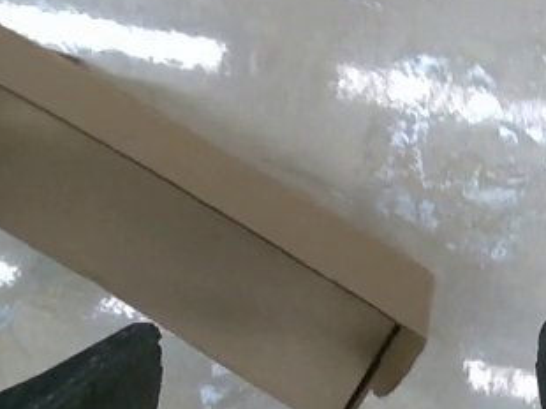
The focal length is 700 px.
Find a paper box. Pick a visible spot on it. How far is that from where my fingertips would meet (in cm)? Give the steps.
Where the fingertips would meet: pixel (345, 335), depth: about 14.9 cm
Paper box: pixel (164, 233), depth: about 22.4 cm
Forward = object depth - fingertip depth = 22.4 - 14.9 = 7.5 cm
Right of the fingertips: about -5.9 cm
Down from the fingertips: about -2.4 cm
Straight-line distance = sqrt(forward^2 + right^2 + down^2) = sqrt(7.5^2 + (-5.9)^2 + (-2.4)^2) = 9.8 cm
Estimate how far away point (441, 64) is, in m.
0.298
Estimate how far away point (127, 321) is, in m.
0.325
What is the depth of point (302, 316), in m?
0.224
